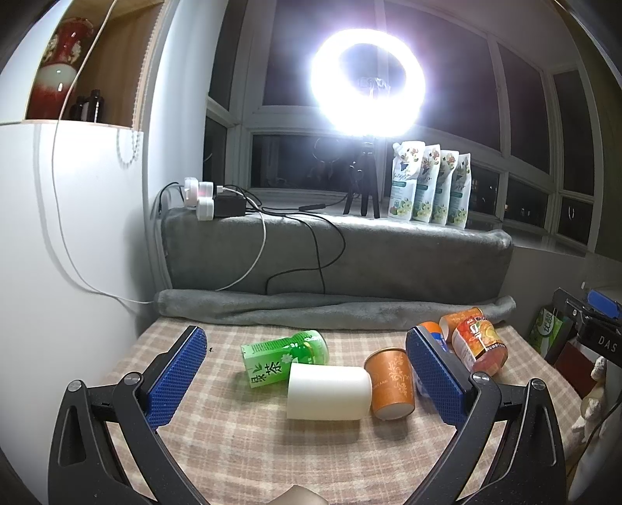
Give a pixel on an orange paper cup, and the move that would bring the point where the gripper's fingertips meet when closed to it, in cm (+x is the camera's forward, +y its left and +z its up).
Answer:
(390,382), offset (12.3, -10.4, -11.8)

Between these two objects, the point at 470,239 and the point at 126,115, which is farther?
the point at 470,239

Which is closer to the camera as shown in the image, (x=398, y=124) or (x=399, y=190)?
(x=398, y=124)

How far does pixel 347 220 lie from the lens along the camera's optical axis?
0.45 metres

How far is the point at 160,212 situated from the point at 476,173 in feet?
5.15

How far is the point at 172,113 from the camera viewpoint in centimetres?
44.9

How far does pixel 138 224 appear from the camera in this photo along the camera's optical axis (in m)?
0.42

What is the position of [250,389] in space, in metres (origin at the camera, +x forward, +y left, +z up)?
(0.296, 0.079, -0.185)

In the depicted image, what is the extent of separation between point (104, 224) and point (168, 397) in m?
0.41

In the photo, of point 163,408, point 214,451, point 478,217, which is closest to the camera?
point 163,408

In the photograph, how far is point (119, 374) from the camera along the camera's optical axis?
0.857ft

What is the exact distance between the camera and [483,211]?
3.906 feet

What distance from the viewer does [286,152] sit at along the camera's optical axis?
1.13m

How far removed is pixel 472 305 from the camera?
0.48 m

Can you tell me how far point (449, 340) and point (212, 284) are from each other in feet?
1.61

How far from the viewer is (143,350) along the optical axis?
326 millimetres

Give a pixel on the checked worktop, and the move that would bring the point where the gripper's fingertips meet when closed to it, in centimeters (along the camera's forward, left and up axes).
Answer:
(241, 446), offset (7.3, 7.4, -18.0)

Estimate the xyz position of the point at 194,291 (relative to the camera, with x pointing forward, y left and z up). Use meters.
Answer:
(0.439, 0.222, -0.067)

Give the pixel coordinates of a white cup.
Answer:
[329,392]

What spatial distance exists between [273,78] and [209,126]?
0.47 metres
